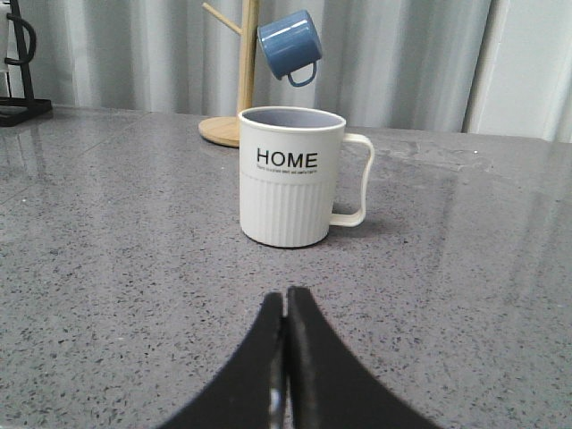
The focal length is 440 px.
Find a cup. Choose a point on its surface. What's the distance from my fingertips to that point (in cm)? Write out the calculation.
Where the fingertips would meet: at (294, 325), depth ≈ 11.7 cm
Cup: at (290, 145), depth ≈ 30.8 cm
Ahead = object depth - fingertip depth = 30.8 - 11.7 = 19.1 cm
Right of the fingertips ≈ 0.2 cm
Down from the fingertips ≈ -7.3 cm
Total distance = √(ahead² + right² + down²) = √(19.1² + 0.2² + (-7.3)²) = 20.4 cm
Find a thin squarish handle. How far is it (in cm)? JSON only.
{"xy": [354, 219], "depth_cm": 36.7}
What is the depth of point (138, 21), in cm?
70.8
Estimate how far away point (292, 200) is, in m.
0.327
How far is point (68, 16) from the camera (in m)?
0.704
